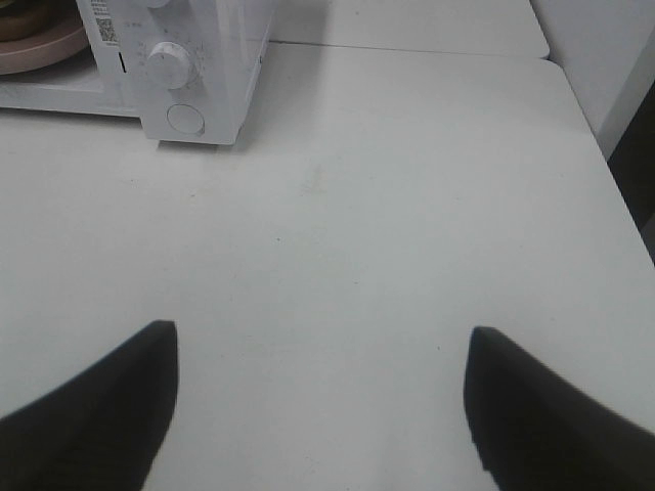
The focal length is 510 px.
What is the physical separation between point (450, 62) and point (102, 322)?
1.673 ft

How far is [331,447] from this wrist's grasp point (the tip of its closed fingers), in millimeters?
240

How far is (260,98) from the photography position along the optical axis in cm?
59.6

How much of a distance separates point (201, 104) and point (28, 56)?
0.537 ft

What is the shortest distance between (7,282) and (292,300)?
0.752 ft

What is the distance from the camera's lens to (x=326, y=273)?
0.429 meters

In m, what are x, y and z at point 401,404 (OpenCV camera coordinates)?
(0.051, 0.122, 0.353)

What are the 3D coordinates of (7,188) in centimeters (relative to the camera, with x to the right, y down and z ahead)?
(-30.1, -3.6, 48.7)

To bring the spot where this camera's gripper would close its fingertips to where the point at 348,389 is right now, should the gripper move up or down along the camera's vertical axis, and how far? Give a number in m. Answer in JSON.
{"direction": "down", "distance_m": 0.083}

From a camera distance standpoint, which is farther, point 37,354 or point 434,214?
point 434,214

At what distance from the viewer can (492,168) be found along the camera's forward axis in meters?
0.525

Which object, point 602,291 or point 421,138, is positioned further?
point 421,138

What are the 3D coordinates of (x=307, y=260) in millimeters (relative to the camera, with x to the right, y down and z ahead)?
(-17, 29, 438)

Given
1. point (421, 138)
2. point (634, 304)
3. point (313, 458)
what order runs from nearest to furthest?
point (313, 458)
point (634, 304)
point (421, 138)

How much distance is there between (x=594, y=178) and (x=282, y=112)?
0.334 metres

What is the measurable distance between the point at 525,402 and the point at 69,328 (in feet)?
1.230

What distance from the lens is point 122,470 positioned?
8.8 cm

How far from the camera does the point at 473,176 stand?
0.516 meters

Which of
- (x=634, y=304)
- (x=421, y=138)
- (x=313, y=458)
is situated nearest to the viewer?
(x=313, y=458)

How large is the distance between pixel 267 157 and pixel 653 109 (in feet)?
1.273

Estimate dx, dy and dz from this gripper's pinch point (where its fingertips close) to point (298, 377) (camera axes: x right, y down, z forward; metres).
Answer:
(-0.021, 0.076, 0.245)

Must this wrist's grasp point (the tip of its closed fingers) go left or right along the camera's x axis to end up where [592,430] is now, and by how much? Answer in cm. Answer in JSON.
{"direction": "right", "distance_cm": 4.1}

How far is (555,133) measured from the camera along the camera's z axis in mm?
567

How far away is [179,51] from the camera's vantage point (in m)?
0.435

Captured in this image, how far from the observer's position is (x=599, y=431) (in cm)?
8.0

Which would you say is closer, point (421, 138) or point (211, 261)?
point (211, 261)

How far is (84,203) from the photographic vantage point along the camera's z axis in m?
0.477
